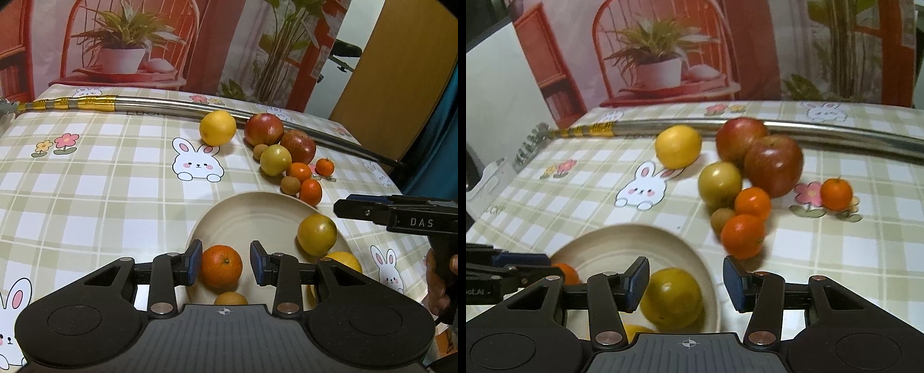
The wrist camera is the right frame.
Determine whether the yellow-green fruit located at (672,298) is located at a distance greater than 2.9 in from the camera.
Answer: yes
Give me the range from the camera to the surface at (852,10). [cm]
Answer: approx. 42.2 cm
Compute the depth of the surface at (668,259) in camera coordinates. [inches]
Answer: approx. 8.9 in
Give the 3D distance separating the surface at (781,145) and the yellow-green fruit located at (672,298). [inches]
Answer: approx. 7.0 in
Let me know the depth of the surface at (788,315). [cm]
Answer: approx. 17.0 cm
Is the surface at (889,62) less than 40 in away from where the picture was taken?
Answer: yes
